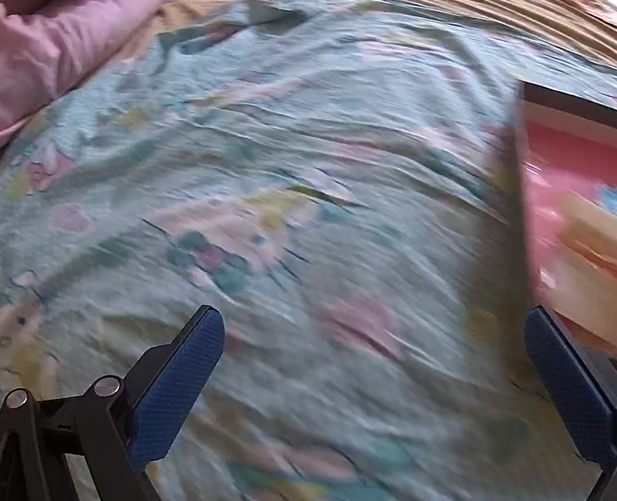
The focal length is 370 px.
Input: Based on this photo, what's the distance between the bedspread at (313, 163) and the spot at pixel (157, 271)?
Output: Approx. 5 inches.
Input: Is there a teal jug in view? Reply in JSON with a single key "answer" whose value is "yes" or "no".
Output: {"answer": "no"}
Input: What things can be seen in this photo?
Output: A patterned bedspread, some pink fabric, a dark-edged box with a pink inside, and the gripper's blue-padded fingers are in view.
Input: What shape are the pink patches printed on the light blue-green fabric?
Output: They look roughly heart-shaped.
